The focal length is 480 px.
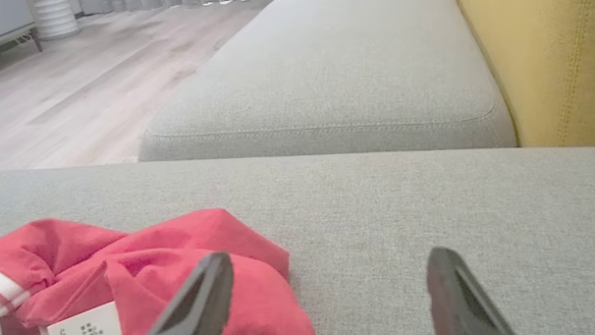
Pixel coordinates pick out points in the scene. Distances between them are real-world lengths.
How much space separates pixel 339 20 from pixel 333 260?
86.3cm

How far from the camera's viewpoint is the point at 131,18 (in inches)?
149.63

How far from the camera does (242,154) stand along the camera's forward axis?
0.712m

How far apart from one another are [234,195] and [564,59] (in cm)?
41.1

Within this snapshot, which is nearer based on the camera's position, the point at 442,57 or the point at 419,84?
the point at 419,84

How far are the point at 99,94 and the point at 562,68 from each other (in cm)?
197.6

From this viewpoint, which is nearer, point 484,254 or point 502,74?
point 484,254

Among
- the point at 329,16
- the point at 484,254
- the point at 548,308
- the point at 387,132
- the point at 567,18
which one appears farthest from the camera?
the point at 329,16

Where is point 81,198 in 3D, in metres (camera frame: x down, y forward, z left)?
(0.033, 0.493, 0.216)

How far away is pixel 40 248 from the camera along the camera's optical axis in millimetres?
299

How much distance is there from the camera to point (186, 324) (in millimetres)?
85

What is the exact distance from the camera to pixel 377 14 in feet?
3.677

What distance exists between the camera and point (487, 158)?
461mm

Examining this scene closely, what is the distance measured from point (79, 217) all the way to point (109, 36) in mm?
3141

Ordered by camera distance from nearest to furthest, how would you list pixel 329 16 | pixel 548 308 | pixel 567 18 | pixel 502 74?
pixel 548 308 → pixel 567 18 → pixel 502 74 → pixel 329 16

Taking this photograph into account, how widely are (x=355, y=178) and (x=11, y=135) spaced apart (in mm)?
1811

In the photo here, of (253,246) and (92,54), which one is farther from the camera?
(92,54)

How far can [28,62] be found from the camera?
2.943m

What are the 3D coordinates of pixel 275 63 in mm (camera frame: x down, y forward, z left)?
(-175, 858, 37)

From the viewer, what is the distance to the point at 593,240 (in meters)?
0.319

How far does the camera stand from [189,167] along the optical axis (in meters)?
0.540

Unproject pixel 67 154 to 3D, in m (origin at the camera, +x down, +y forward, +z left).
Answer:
(-0.037, 1.621, 0.747)

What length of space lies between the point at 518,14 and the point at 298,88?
0.334m
